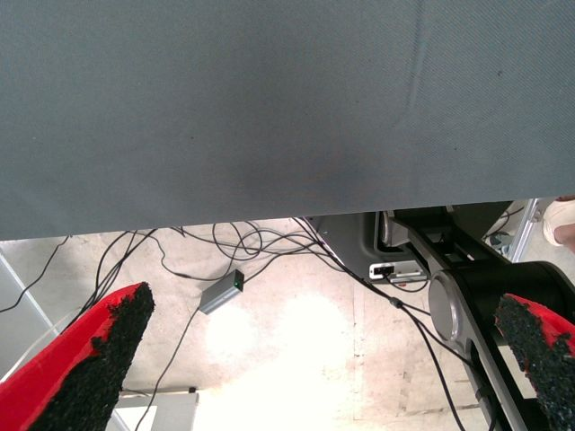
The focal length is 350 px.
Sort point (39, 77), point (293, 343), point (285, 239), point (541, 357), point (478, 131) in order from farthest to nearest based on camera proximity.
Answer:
1. point (293, 343)
2. point (285, 239)
3. point (478, 131)
4. point (39, 77)
5. point (541, 357)

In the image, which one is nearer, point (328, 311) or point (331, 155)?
point (331, 155)

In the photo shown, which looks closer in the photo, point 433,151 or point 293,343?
point 433,151

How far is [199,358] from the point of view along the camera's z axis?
69.08 inches

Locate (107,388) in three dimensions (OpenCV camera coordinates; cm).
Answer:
(-3.9, 3.6, 7.3)

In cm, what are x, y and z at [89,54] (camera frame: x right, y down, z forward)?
(-10.4, -8.4, 17.6)

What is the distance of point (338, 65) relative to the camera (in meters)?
0.184

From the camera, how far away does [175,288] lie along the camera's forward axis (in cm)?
148.2

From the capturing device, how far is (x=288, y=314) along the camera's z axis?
5.185 ft

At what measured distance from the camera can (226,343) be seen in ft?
5.547

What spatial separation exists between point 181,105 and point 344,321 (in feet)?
5.096

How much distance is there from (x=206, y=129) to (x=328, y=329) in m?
1.568

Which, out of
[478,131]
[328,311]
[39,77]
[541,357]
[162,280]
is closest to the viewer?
[541,357]

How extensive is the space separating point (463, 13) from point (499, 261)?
0.542 meters

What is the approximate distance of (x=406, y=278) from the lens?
103.2cm

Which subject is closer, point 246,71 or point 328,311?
point 246,71

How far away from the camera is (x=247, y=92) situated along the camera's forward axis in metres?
0.190

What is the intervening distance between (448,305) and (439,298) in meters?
0.037

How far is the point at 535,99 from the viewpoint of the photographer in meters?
0.198

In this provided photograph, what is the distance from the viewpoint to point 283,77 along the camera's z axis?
7.35 inches

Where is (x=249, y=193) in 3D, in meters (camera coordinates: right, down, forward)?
(-0.029, -0.016, 0.225)

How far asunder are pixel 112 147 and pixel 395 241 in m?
0.759

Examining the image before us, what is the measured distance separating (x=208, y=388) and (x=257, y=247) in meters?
1.039
